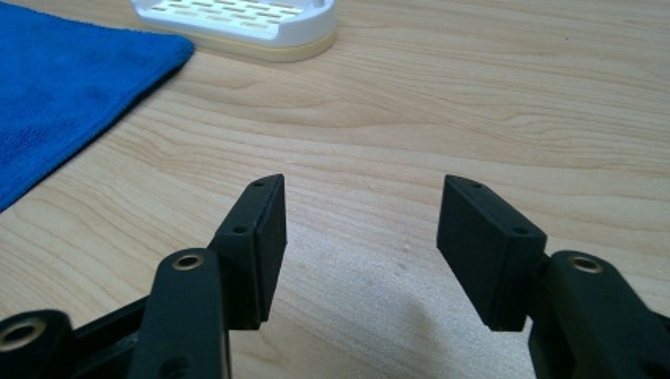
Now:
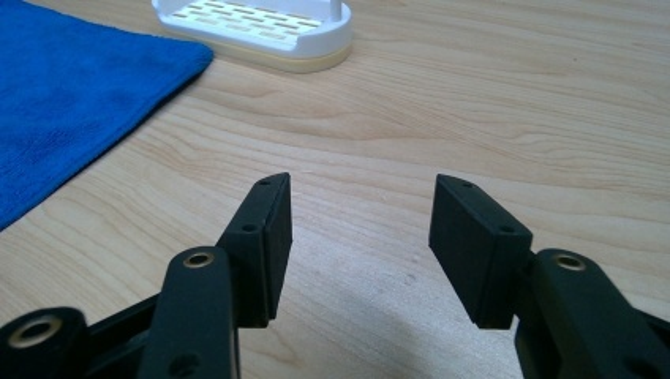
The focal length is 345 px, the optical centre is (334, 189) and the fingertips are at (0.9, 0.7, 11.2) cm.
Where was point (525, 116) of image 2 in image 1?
[517, 97]
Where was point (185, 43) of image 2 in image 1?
[164, 36]
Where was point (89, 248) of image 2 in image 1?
[62, 250]
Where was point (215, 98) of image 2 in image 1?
[196, 91]
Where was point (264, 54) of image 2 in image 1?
[246, 44]
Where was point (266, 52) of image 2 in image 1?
[247, 43]
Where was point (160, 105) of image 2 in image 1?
[138, 100]
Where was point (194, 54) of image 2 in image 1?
[173, 47]
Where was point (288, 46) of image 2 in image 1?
[270, 35]
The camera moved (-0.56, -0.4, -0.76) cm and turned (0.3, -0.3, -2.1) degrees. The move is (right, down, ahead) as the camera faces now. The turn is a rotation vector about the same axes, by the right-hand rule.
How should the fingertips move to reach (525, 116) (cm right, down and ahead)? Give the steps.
Same point in image 1: (517, 97)
Lens distortion: small, but the shift is too small to rely on once the turn is undone
Depth ≈ 20.0 cm
Right of the camera = (x - centre x) × depth / focal length = (525 - 334) × 20.0 / 345 = 11.1 cm
Down from the camera = (y - centre y) × depth / focal length = (116 - 189) × 20.0 / 345 = -4.2 cm
From the fingertips = (right, down, depth) - fingertips = (11.1, -4.2, 20.0) - (0.9, 0.7, 11.2) = (10.2, -4.9, 8.8) cm
Would closing now pinch that exact spot? no
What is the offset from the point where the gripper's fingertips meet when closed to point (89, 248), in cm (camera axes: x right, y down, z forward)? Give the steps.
Same point in image 1: (62, 250)
Lens distortion: small
With the camera's turn undone = (62, 250) rotated by (-0.3, 0.3, 2.1) degrees = (63, 242)
Parallax in x = 63 - 89 = -26 px
Pixels from centre = 63 - 334 = -271 px
Depth = (focal length × move right - pixels from centre × move ahead) / parallax = (345 × (-0.56) - (-271) × (-0.76)) / (-26) = (-193.2 - 205.96) / (-26) = -399.16 / (-26) = 15.4 cm
Right of the camera ≈ -11.1 cm
Down from the camera ≈ 2.7 cm
From the fingertips = (right, down, depth) - fingertips = (-11.1, 2.7, 15.4) - (0.9, 0.7, 11.2) = (-12.0, 2.0, 4.2) cm
Would closing now pinch that exact spot? no
